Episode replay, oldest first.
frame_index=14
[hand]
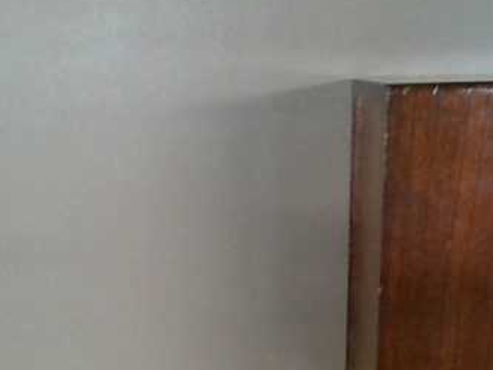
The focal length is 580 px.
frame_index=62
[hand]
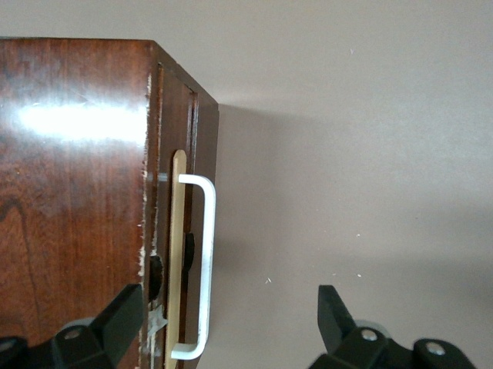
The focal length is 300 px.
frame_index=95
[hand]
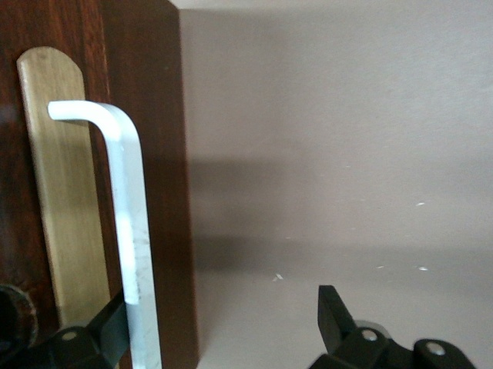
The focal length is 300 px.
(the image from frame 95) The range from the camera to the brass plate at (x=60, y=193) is thirteen centimetres.
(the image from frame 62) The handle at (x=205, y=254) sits twenty-six centimetres from the camera.
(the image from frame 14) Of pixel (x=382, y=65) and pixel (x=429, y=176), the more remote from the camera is pixel (x=382, y=65).
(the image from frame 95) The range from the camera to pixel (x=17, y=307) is twelve centimetres.
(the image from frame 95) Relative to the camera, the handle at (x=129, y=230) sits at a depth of twelve centimetres.
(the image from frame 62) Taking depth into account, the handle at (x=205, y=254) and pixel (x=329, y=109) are twenty-five centimetres apart.
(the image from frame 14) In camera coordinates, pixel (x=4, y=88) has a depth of fifty-five centimetres.
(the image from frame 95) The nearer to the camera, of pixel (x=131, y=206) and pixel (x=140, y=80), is pixel (x=131, y=206).
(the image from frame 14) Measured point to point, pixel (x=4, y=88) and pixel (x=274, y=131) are twenty-six centimetres apart.
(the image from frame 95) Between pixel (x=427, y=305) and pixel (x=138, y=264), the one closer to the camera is pixel (x=138, y=264).
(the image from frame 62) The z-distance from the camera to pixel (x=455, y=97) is thirty-seven centimetres.
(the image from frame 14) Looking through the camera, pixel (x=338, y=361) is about fifty-six centimetres away.
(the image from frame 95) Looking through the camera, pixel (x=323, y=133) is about twenty-four centimetres away.
